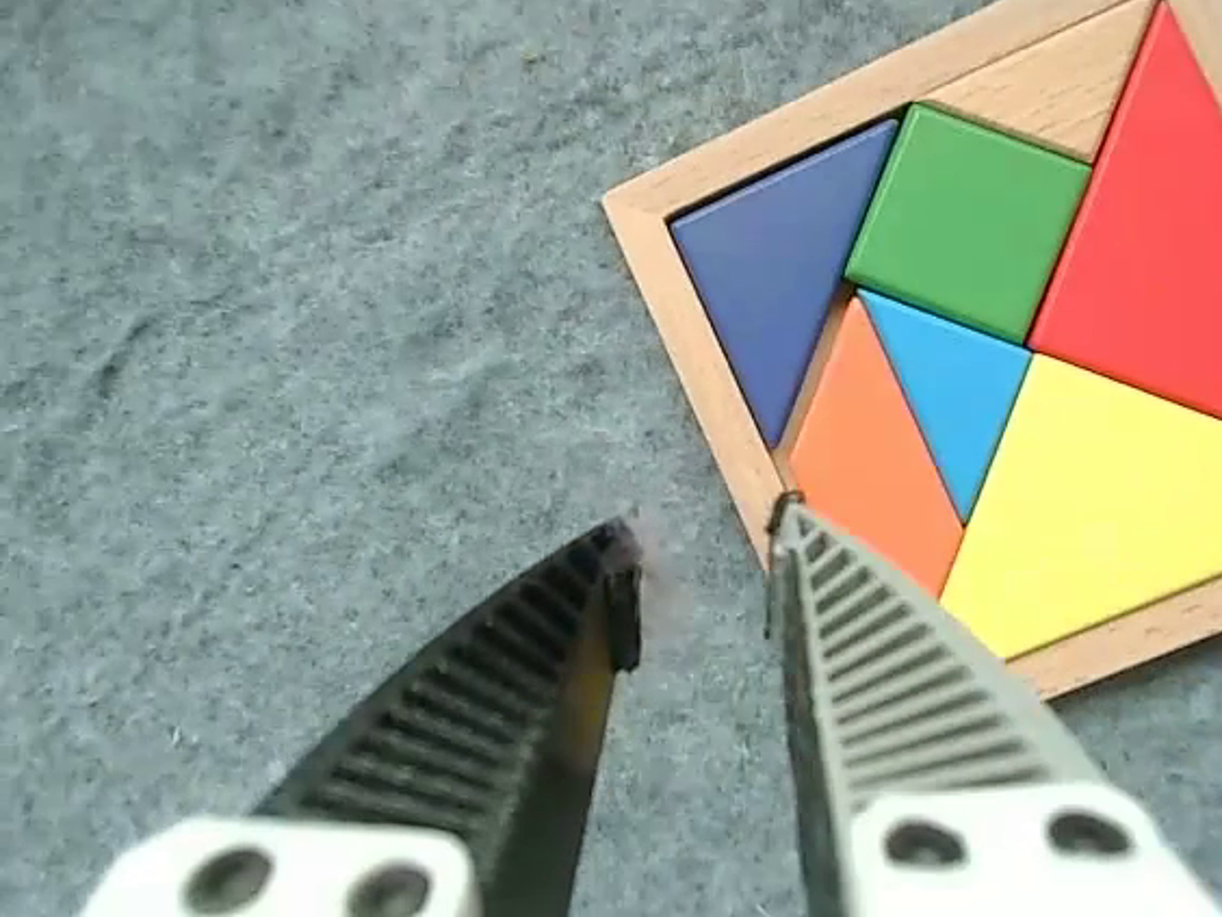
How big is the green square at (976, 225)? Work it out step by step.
Actual span: about 3.5 cm
Edges: (879, 188), (1056, 257)
Span in pixels = sqrt((1056 - 879)^2 + (257 - 188)^2) = 190 px
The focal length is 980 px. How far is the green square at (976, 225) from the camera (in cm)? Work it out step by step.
Distance from the camera = focal length * actual span / span in pixels = 980 * 3.5 / 190 = 18.1 cm
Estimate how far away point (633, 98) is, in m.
0.201
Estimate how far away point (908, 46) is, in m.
0.187
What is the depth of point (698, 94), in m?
0.199
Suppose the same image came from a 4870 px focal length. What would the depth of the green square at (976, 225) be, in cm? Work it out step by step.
Distance from the camera = focal length * actual span / span in pixels = 4870 * 3.5 / 190 = 89.7 cm
